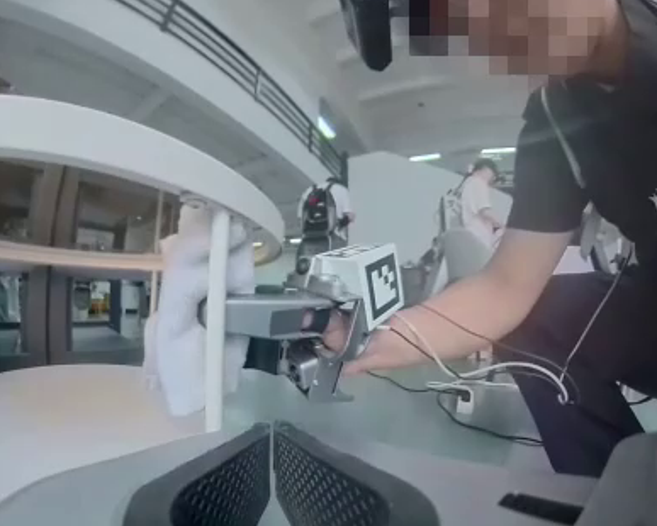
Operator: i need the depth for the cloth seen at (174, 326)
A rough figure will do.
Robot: roughly 16 centimetres
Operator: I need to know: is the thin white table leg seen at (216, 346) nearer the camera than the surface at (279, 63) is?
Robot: yes
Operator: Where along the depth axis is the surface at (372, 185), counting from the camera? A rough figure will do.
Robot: roughly 565 centimetres
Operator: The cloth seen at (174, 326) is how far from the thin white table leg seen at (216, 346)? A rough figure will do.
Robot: roughly 4 centimetres
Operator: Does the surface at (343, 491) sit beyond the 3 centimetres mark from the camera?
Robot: yes
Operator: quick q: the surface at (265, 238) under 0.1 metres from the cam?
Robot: no
